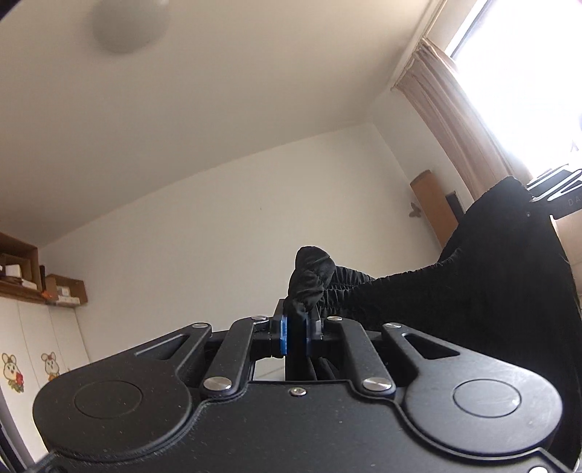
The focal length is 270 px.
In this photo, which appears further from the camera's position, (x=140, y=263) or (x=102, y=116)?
(x=140, y=263)

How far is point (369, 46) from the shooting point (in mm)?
1534

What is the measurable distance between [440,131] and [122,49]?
2.235 meters

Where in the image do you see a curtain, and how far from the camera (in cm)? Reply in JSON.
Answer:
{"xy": [451, 109], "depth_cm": 163.0}

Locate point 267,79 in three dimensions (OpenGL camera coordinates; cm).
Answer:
(-20.3, 105.1, -156.4)

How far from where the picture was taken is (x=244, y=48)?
1.231 metres

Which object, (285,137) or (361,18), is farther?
(285,137)

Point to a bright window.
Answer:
(527,66)

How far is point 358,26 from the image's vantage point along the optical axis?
1319mm

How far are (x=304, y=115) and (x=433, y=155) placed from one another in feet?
3.918

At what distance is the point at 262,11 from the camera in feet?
3.339

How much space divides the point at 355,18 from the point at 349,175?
151.5cm

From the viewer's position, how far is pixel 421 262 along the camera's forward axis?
2.348 metres

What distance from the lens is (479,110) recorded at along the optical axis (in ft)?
4.639

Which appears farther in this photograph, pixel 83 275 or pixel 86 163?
pixel 83 275

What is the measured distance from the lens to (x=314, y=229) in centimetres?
235.3

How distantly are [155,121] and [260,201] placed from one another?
1.170 meters

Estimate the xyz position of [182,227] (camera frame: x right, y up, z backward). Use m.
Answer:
(-0.989, 0.093, -2.191)

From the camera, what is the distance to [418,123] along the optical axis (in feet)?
7.014
